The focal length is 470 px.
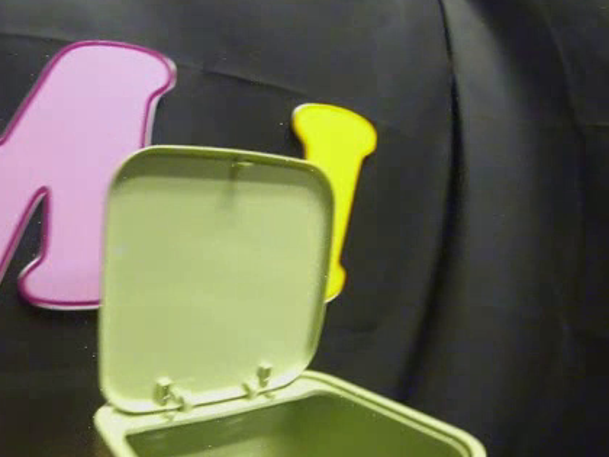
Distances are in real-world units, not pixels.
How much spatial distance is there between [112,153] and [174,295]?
21.3cm

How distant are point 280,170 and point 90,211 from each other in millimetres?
199

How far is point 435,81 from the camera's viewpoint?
75.2cm

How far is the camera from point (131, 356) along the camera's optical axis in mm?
265

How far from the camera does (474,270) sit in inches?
30.01

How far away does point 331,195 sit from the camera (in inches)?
14.32

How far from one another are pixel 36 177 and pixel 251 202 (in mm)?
210

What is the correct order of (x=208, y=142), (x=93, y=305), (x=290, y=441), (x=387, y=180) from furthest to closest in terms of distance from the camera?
(x=387, y=180)
(x=208, y=142)
(x=93, y=305)
(x=290, y=441)

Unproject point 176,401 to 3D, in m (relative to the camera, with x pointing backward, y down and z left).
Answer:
(-0.285, 0.132, 0.081)

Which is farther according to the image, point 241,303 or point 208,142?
point 208,142

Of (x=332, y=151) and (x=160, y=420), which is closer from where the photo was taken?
(x=160, y=420)

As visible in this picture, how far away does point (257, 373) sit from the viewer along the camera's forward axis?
33.4 centimetres

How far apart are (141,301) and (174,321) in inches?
1.16

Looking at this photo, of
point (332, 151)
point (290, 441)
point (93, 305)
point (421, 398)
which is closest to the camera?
point (290, 441)

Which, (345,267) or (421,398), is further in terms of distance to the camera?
(421,398)

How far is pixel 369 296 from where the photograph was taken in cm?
68.4

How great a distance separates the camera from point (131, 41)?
16.74 inches

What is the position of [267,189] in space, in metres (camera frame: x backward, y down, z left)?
(-0.329, -0.031, 0.025)

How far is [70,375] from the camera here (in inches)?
16.16

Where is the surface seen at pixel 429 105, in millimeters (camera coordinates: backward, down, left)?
(-741, -229, -229)

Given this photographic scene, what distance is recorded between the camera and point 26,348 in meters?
0.38

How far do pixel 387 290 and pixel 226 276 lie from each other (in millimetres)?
449

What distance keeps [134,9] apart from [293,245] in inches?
12.78
